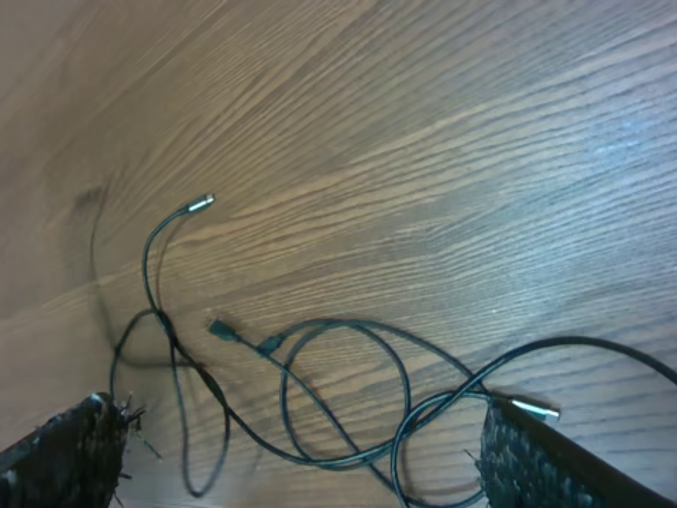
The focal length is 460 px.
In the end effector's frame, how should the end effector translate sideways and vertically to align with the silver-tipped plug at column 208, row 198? Aligning the claw with the silver-tipped plug at column 208, row 198 in the gripper frame takes 10.9 centimeters to the left and 7.7 centimeters down.
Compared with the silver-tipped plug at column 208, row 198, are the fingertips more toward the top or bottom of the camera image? The fingertips are closer to the bottom edge than the silver-tipped plug at column 208, row 198.
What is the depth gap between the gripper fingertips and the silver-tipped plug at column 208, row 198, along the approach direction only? The axial distance from the jaws to the silver-tipped plug at column 208, row 198 is 38.8 centimeters.
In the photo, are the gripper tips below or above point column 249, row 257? In the photo, the gripper tips are below point column 249, row 257.
